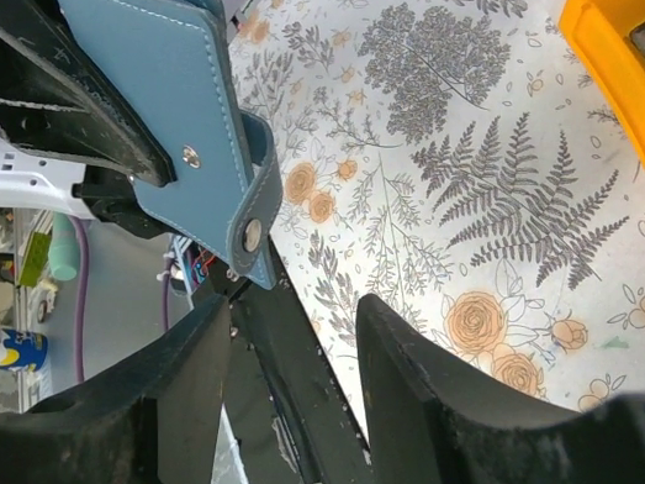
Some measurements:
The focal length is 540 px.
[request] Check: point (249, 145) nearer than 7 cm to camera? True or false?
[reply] False.
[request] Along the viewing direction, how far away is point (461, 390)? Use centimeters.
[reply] Roughly 8.0 cm.
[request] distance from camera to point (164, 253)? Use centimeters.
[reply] Roughly 62.6 cm.
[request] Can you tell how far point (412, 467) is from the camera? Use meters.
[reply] Roughly 0.073 m.
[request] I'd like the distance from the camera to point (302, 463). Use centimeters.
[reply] Roughly 40.5 cm.
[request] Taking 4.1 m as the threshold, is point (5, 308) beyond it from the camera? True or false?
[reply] False.
